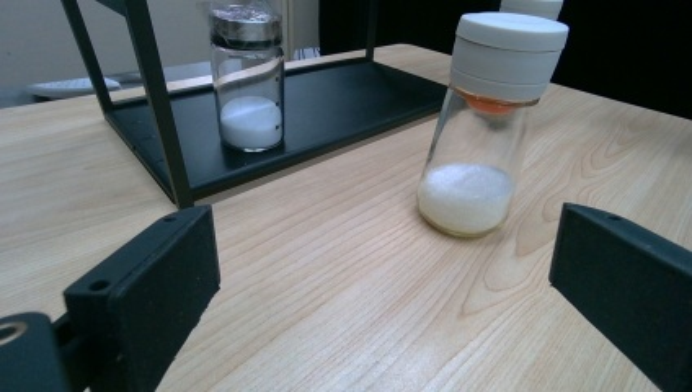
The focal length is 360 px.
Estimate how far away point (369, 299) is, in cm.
20.1
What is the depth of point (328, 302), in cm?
19.7
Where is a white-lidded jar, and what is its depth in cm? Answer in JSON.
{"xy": [510, 44], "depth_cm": 17.6}
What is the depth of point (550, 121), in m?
0.454
